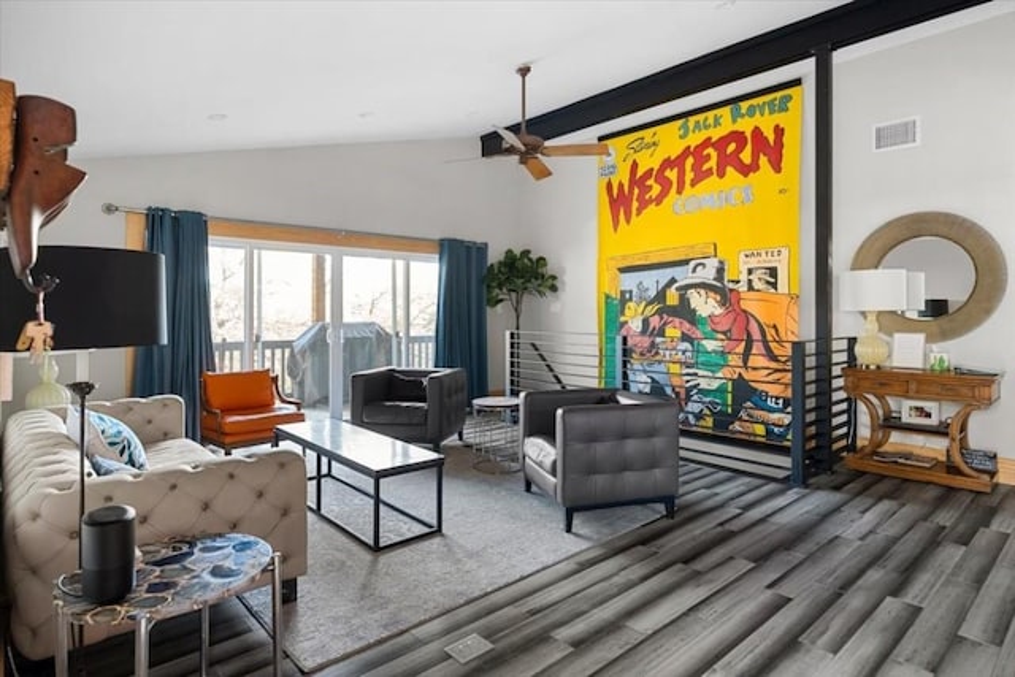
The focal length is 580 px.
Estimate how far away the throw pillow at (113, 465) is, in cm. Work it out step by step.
Endpoints: (89, 458), (137, 472)
True span ~ 19.4 cm
Span in pixels = sqrt((137 - 89)**2 + (472 - 458)**2) = 50 px
Distance from the camera = focal length * true span / span in pixels = 580 * 19.4 / 50 = 225.0 cm
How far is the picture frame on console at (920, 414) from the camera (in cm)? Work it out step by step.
Endpoints: (900, 411), (940, 414)
True span ~ 29.7 cm
Span in pixels = sqrt((940 - 900)**2 + (414 - 411)**2) = 40 px
Distance from the camera = focal length * true span / span in pixels = 580 * 29.7 / 40 = 430.6 cm
